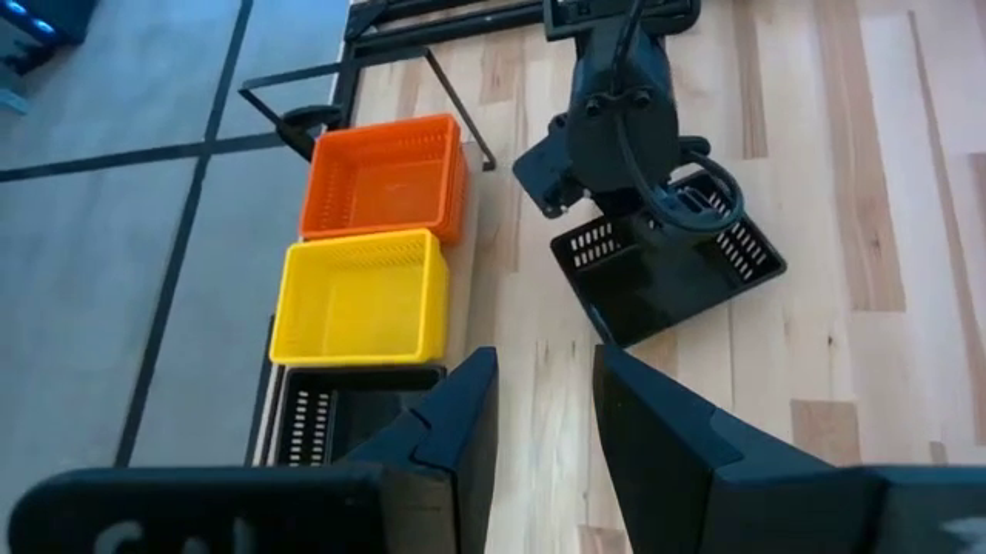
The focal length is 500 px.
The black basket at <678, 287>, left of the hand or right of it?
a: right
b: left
a: right

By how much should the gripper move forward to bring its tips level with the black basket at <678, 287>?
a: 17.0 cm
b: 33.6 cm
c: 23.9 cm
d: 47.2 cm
b: 33.6 cm

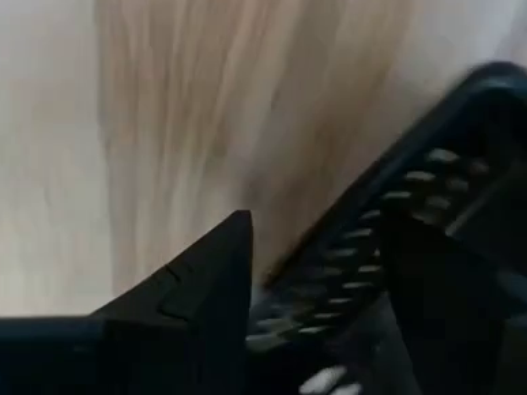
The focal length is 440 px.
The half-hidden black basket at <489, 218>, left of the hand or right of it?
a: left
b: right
b: right

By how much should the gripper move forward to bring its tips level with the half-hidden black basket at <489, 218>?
0.5 cm

